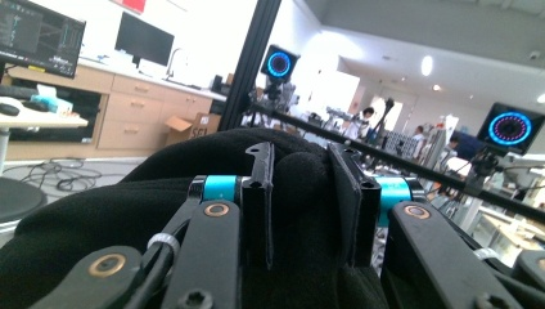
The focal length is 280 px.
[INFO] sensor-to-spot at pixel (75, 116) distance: 1.3 m
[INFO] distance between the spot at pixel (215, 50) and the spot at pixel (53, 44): 2.3 m
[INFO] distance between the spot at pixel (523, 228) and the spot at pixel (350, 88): 3.2 m
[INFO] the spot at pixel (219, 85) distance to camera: 3.6 m
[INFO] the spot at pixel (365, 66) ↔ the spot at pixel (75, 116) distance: 4.8 m
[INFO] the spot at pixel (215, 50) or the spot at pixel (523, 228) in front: The spot at pixel (523, 228)
